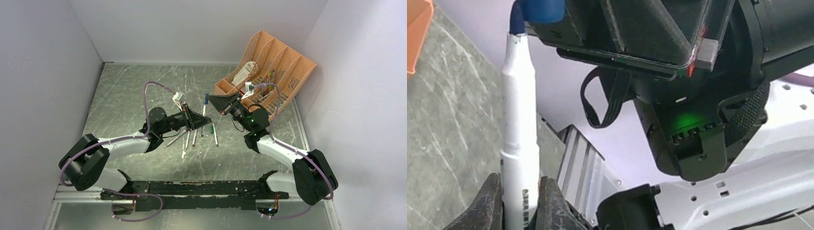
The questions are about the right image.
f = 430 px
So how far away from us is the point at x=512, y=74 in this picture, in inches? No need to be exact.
Roughly 4 in.
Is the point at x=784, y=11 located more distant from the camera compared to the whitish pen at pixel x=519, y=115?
Yes.
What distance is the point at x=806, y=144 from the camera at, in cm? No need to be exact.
Roughly 34 cm.
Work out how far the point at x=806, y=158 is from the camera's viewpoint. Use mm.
Roughly 436 mm.
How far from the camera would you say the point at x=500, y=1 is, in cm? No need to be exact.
Roughly 66 cm.
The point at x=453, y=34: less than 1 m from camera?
Yes.
